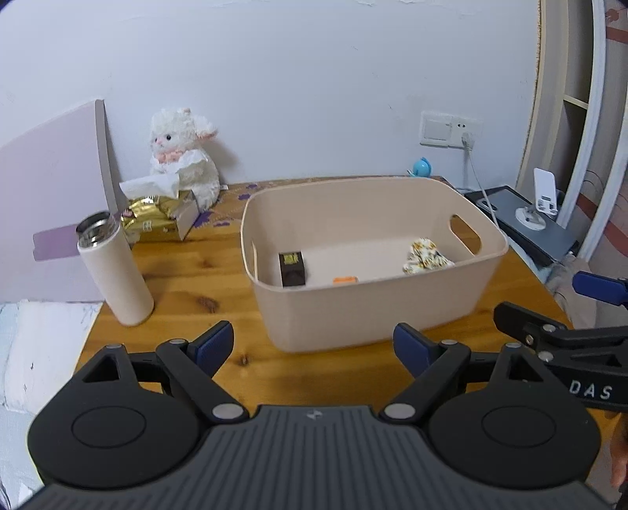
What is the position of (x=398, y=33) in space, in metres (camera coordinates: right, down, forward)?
(0.187, -0.503, 0.508)

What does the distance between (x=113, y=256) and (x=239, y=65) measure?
48.3 cm

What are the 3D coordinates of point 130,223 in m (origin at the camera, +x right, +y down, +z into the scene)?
(-0.358, -0.056, 0.477)

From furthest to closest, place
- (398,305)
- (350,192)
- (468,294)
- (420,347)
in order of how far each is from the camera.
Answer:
(350,192), (468,294), (398,305), (420,347)

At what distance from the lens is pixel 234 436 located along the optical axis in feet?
0.163

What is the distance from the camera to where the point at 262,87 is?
564 mm

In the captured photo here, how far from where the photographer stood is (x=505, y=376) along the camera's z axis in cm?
6.7

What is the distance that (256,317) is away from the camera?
1.192 ft

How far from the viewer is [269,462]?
1.70 inches

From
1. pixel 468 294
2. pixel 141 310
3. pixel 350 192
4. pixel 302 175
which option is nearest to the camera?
pixel 468 294

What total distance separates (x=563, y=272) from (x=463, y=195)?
36.3cm

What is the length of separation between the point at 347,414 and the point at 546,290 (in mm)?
500

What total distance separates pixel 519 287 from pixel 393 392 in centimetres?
28.7

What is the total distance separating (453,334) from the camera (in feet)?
1.084

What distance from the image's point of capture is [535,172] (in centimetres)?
55.8

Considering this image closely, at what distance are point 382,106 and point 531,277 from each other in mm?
496

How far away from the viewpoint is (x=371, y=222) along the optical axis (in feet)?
1.474

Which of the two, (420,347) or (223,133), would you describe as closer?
(420,347)

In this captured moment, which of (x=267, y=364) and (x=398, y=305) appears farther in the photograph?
(x=267, y=364)

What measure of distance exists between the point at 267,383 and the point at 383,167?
0.607m

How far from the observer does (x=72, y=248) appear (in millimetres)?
591

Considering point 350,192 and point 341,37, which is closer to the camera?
point 350,192

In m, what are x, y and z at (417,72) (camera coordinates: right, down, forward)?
(0.241, -0.433, 0.571)
